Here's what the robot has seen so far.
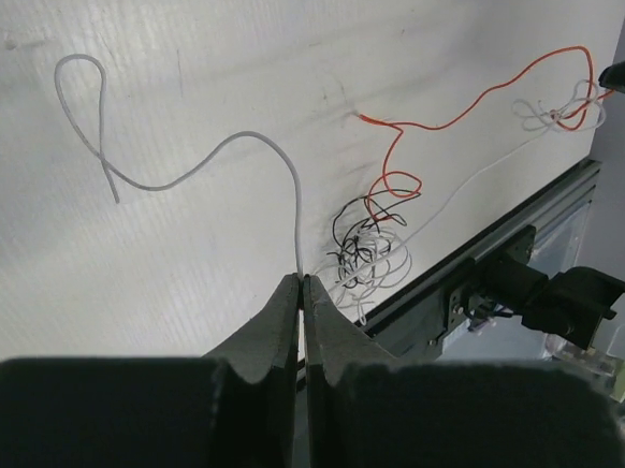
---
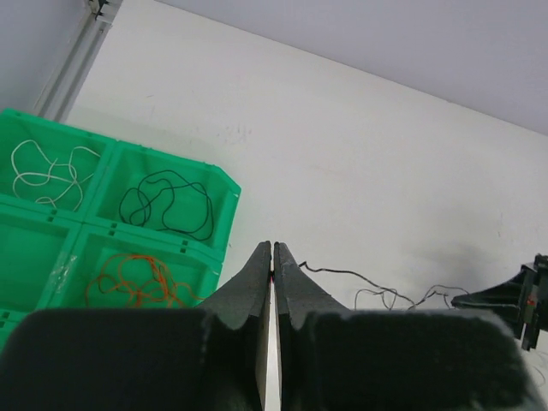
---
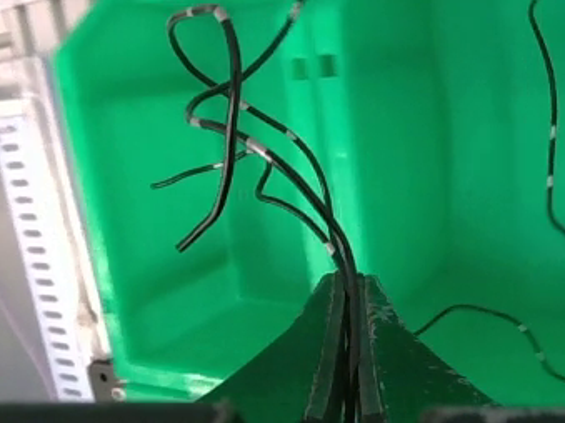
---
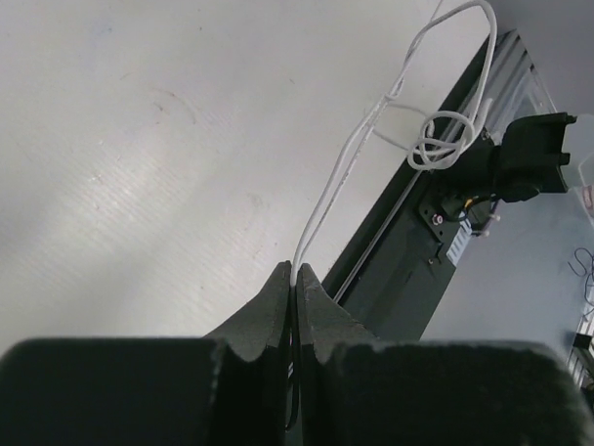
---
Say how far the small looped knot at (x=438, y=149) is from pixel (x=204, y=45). 0.327 meters
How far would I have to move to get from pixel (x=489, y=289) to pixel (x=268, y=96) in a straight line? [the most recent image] 0.436 meters
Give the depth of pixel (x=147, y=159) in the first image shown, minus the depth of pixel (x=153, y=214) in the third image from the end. -0.262 meters
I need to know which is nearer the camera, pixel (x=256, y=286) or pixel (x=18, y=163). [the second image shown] Pixel (x=256, y=286)
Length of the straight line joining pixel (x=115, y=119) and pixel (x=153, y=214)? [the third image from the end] 0.175 meters
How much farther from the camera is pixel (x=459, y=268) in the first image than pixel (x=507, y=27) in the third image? 0.285 meters
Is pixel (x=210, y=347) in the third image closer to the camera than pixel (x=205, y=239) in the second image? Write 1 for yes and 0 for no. 1
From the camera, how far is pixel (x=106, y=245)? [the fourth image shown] 0.296 meters
